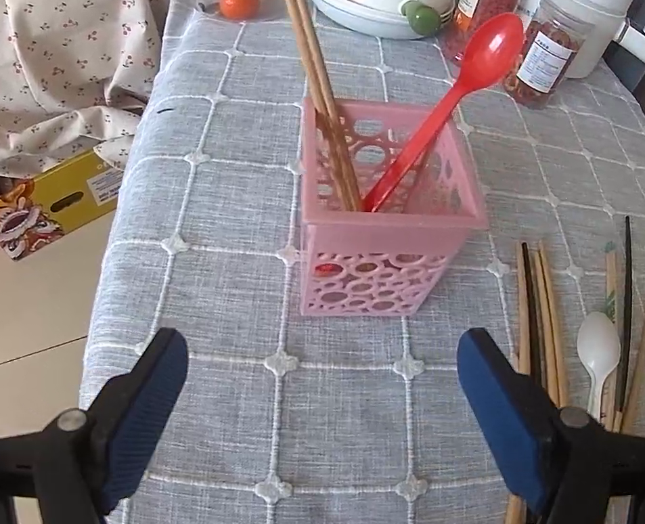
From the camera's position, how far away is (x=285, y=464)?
0.195 m

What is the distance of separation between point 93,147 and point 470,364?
571mm

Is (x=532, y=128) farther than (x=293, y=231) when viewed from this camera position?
Yes

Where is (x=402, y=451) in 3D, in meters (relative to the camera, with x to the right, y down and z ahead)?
(0.043, 0.102, 0.205)

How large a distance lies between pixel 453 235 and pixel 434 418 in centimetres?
10.9

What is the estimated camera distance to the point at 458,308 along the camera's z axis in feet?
0.837

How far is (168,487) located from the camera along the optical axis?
17.8 centimetres

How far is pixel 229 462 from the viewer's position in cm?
19.2

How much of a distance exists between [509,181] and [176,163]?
26.3cm

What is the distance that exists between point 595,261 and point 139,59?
1.790 ft

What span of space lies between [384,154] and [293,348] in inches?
4.71

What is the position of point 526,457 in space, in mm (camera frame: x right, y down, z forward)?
(40, 40, 69)

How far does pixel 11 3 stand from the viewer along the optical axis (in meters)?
0.304

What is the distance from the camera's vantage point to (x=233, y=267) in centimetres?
24.9

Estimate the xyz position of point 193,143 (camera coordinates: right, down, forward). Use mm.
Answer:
(-96, -87, 289)

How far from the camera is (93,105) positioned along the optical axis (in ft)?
1.604

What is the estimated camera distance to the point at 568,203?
317 millimetres

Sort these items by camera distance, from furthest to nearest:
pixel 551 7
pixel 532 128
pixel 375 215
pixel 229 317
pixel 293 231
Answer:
1. pixel 532 128
2. pixel 551 7
3. pixel 293 231
4. pixel 229 317
5. pixel 375 215

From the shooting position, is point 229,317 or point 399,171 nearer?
point 399,171

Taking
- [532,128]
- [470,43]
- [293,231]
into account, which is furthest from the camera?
[532,128]

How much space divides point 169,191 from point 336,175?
12.8cm

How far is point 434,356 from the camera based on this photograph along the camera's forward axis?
236 mm

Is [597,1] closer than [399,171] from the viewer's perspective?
No
